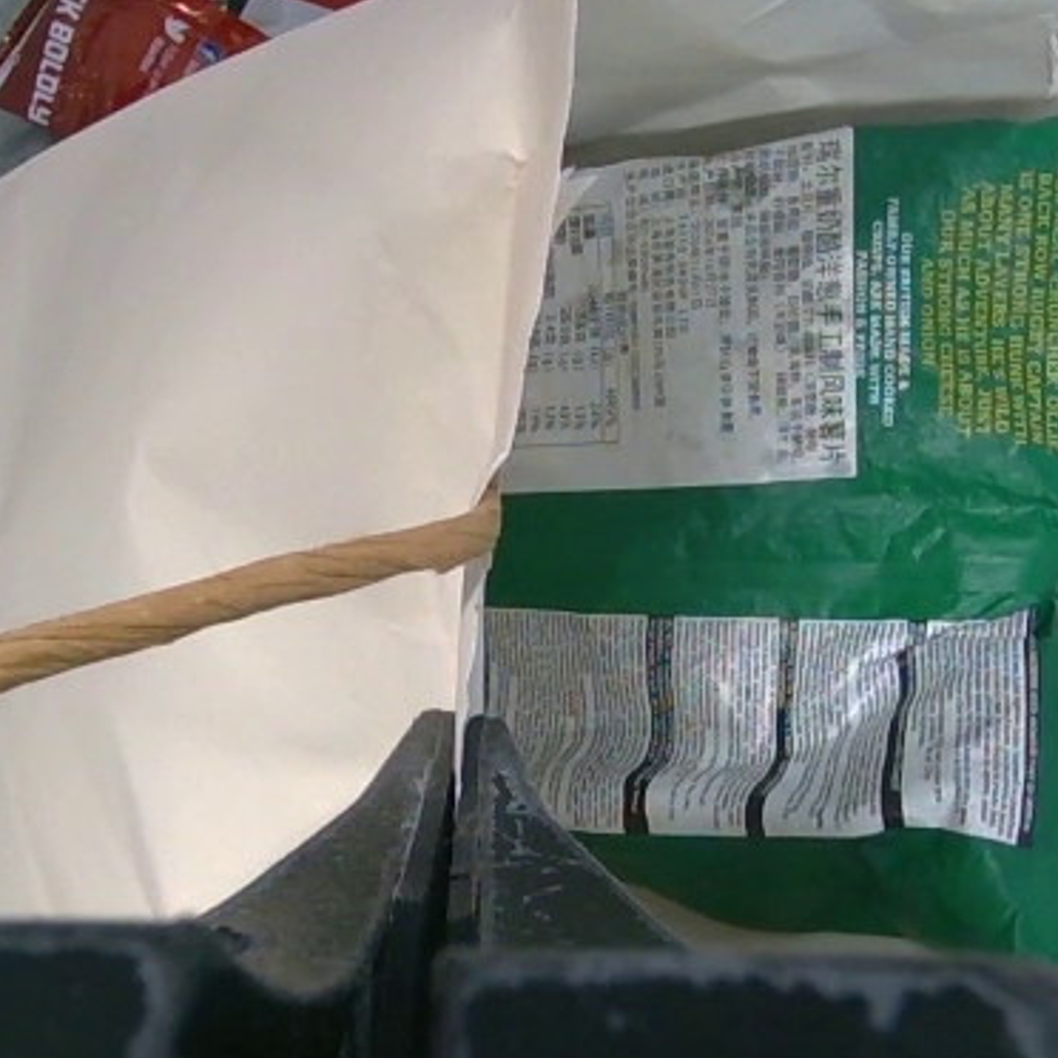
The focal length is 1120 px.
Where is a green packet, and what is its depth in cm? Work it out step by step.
Location: (789, 658)
Edge pixels: (799, 932), (805, 138)
Apparent size = √((805 - 799)² + (932 - 138)²) = 794 px
Actual size ≈ 17.4 cm
Distance from the camera = focal length · actual size / apparent size = 1120 · 17.4 / 794 = 24.5 cm
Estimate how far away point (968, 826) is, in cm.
21.3
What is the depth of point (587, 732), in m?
0.275
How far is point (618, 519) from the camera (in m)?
0.268
